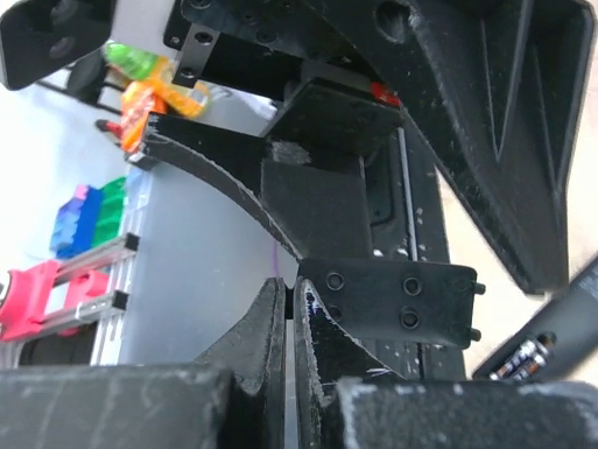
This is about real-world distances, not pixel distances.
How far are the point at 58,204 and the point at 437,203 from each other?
2175 millimetres

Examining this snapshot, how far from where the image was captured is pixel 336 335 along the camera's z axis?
93 mm

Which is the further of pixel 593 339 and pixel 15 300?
pixel 15 300

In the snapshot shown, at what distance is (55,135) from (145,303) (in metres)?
1.871

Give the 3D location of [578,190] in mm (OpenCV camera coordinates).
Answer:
(234, -28, 382)

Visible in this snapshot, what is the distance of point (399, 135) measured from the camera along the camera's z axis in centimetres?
53.7

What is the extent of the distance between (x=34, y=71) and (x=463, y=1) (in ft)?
0.422

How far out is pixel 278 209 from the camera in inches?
7.33

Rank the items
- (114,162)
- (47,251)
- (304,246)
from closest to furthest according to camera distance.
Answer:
(304,246) → (47,251) → (114,162)

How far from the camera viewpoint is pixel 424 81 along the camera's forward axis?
0.104 metres

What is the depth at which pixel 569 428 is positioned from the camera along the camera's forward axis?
0.031 m

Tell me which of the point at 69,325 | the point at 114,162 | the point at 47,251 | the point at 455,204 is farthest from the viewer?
the point at 114,162

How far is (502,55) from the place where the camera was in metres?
0.117

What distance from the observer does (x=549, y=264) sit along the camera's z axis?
0.113 m

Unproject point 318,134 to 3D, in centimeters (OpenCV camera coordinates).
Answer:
(0.8, -3.9, 19.8)

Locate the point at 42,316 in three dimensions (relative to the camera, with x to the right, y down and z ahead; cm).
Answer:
(-50.7, 18.2, 89.5)

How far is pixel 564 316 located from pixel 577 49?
27.6 centimetres

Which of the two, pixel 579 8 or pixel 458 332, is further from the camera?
pixel 458 332

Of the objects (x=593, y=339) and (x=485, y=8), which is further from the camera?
(x=593, y=339)

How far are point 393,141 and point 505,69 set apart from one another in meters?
0.418

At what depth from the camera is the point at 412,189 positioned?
19.62 inches

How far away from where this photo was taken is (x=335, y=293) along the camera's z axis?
14.9 centimetres

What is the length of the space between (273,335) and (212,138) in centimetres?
11.1
